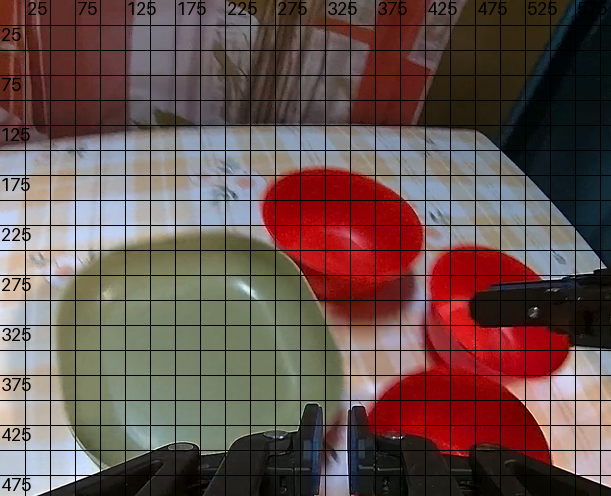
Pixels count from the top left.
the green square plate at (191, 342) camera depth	23.1 cm.
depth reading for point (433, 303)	23.9 cm.
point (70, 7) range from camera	34.1 cm.
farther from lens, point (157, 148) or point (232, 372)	Point (157, 148).
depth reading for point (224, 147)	39.8 cm.
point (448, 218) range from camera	38.2 cm.
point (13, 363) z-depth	20.3 cm.
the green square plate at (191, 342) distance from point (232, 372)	2.9 cm.
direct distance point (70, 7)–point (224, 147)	23.4 cm.
